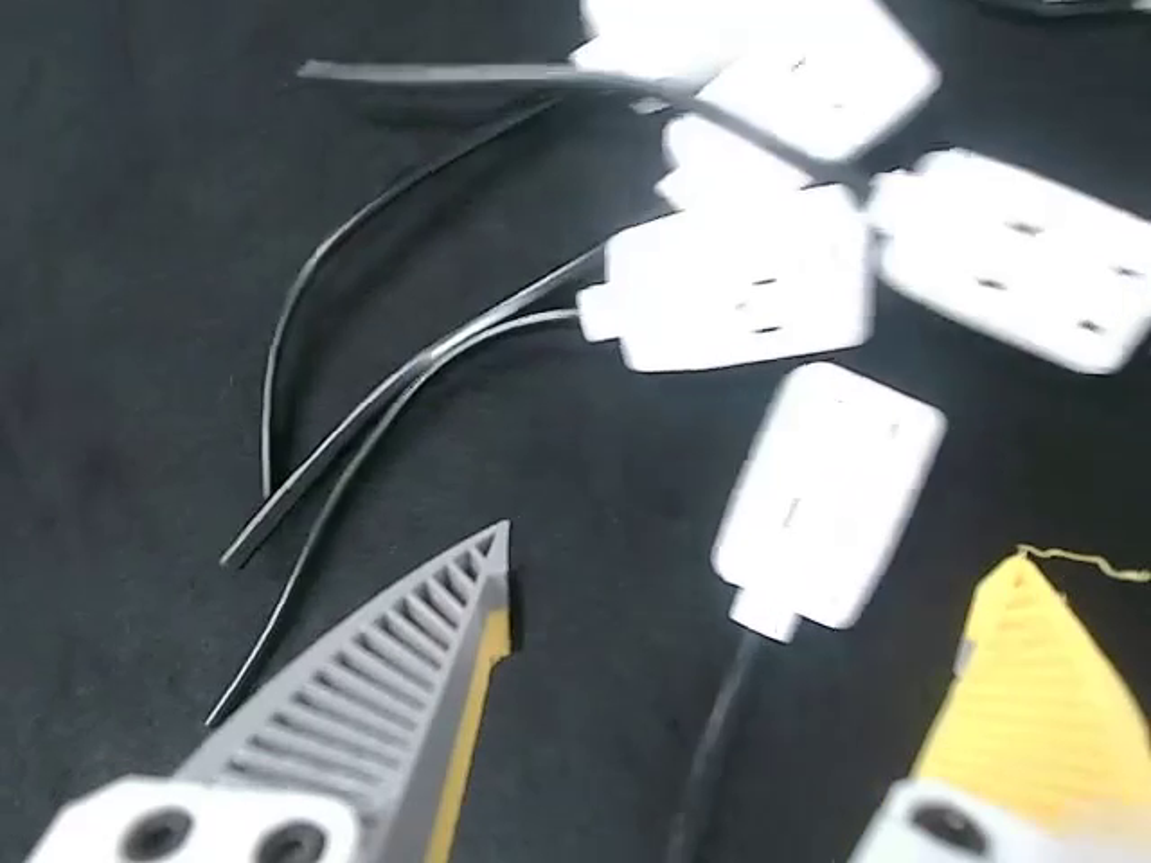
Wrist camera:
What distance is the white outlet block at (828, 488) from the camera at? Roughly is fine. 18 centimetres
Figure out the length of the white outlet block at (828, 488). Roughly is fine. 6 centimetres
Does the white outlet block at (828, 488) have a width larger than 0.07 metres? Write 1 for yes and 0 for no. 0
